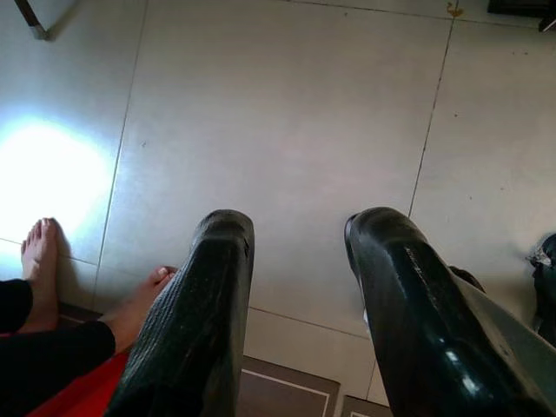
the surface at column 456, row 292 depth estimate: 6.2 cm.
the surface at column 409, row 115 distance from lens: 61.7 cm.
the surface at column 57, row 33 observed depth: 78.1 cm.
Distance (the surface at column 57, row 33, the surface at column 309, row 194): 67.1 cm.
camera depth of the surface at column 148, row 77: 73.2 cm.
